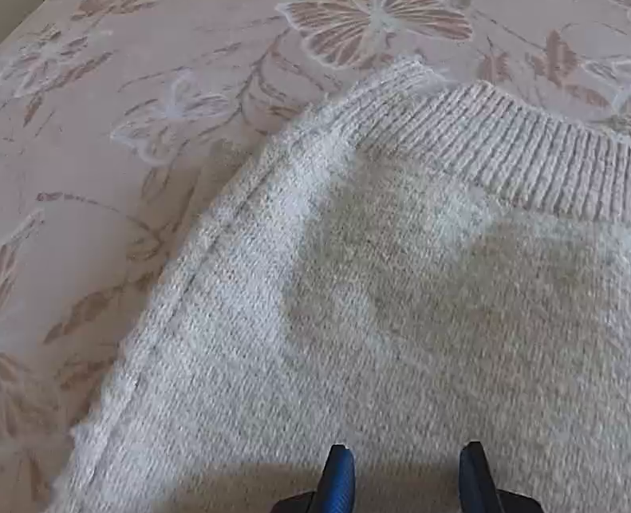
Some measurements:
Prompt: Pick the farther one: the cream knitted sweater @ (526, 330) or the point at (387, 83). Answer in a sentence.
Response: Of the cream knitted sweater @ (526, 330) and the point at (387, 83), the more distant from the viewpoint is the point at (387, 83).

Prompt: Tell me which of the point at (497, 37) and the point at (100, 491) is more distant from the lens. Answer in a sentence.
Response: Of the point at (497, 37) and the point at (100, 491), the one with the larger depth is the point at (497, 37).

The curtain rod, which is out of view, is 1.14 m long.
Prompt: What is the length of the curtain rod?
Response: 1.14 m

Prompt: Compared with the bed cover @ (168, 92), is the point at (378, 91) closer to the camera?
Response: Yes.

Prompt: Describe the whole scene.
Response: A pale knitted garment with a ribbed edge lies on a light pinkish fabric printed with butterflies and leaves. The two dark tips of a gripper show at the bottom of the photo, over the garment.

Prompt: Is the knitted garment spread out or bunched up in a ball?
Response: The knitted garment is spread out, lying mostly flat.

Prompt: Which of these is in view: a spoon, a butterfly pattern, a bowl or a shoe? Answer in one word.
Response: Butterfly

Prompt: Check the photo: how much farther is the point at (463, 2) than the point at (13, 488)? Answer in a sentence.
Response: Along the optical axis, the point at (463, 2) is offset behind the point at (13, 488) by 161 millimetres.

